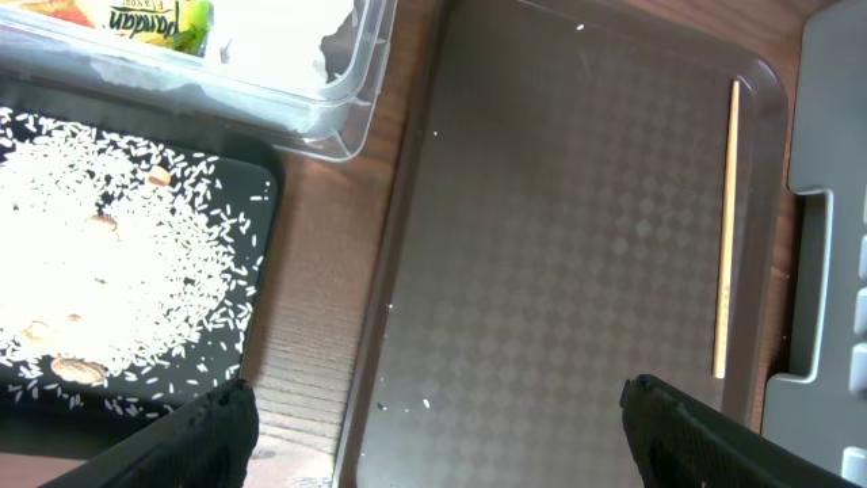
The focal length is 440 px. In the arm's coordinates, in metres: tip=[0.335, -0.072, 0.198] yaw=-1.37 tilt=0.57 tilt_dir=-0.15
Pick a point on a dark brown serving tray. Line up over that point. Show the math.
Dark brown serving tray: pixel (543, 296)
Spot straight below the gripper: (367, 318)
Gap right in the picture ≈ 0.127 m
Gap up in the picture ≈ 0.016 m
Picture right, in the arm's axes = (cos(yaw), sin(yaw)) = (cos(-1.37), sin(-1.37)) = (0.199, -0.980)
Picture up, in the arm's axes = (-sin(yaw), cos(yaw)) = (0.980, 0.199)
Move = gap right × picture right + gap up × picture up = 0.127 × (0.199, -0.980) + 0.016 × (0.980, 0.199) = (0.041, -0.121) m
New position = tip + move = (0.335, -0.072) + (0.041, -0.121) = (0.376, -0.193) m
Distance to move = √(0.041² + (-0.121)²) = 0.128 m
Lined up to begin with (within 0.02 m)? 0.128 ≥ 0.02, so no
